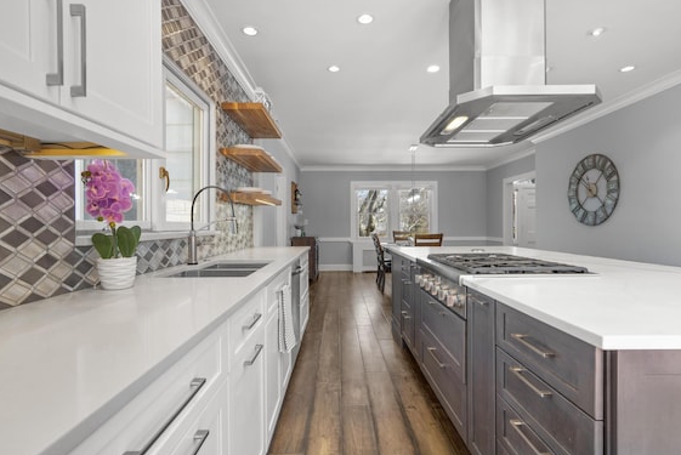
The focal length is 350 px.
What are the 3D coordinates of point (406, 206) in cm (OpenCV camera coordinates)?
(164, -51, 856)

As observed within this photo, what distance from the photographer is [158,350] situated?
68 centimetres

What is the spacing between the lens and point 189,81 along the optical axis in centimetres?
219

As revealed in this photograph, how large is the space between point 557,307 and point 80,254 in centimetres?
163

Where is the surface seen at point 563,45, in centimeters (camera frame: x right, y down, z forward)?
(186, -151, 283)

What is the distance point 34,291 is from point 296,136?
16.1 ft

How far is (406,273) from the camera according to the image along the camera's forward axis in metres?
2.98

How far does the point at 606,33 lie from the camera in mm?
2652

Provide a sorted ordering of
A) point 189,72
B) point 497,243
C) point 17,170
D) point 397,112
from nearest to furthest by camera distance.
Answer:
point 17,170
point 189,72
point 397,112
point 497,243

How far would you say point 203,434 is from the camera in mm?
829

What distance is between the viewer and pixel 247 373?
127 centimetres

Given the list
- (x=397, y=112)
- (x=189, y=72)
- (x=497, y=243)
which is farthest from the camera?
(x=497, y=243)

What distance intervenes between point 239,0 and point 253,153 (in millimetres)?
1072

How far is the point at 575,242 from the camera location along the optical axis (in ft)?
15.5

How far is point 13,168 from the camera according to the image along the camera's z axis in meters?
1.03

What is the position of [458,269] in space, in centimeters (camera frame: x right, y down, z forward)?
(59, 21, 173)

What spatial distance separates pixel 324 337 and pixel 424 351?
1.30 m

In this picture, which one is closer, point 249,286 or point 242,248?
point 249,286

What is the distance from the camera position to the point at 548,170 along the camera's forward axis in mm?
5261

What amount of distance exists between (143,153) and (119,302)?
0.48 metres

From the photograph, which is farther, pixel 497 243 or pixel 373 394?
pixel 497 243

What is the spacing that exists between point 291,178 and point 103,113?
6.25 m

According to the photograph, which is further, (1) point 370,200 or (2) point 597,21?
(1) point 370,200
